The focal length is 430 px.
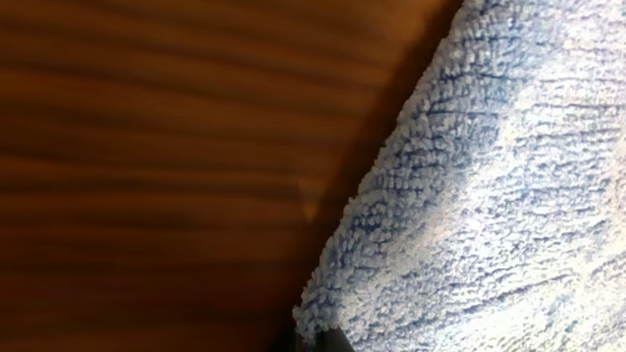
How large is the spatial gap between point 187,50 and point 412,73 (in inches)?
2.08

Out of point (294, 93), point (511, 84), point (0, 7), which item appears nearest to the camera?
point (0, 7)

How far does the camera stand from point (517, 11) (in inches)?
4.38

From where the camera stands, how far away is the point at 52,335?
0.222 feet

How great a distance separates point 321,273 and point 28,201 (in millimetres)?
58

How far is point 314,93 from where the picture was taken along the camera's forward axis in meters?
0.09

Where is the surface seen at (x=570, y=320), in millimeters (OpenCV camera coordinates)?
(103, 58, 169)

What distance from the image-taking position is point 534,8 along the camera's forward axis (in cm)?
11.5

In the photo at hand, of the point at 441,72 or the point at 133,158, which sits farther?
the point at 441,72

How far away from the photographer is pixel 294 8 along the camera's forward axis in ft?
0.27

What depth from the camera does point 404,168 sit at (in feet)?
0.34

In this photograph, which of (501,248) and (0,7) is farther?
(501,248)

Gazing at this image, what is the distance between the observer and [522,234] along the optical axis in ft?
0.44

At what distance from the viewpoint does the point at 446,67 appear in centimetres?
10.4

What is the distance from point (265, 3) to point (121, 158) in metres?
0.04

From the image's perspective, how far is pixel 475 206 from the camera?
11.8cm

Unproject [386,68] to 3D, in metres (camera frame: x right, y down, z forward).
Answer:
(0.016, -0.024, 0.095)

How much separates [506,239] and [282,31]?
9.4 cm

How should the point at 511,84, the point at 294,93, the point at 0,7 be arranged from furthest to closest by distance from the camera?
the point at 511,84
the point at 294,93
the point at 0,7

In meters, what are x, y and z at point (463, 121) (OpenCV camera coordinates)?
(0.038, -0.014, 0.110)

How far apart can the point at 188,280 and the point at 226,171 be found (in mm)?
22

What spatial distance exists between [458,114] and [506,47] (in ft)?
0.07

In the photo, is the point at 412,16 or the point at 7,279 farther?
the point at 412,16
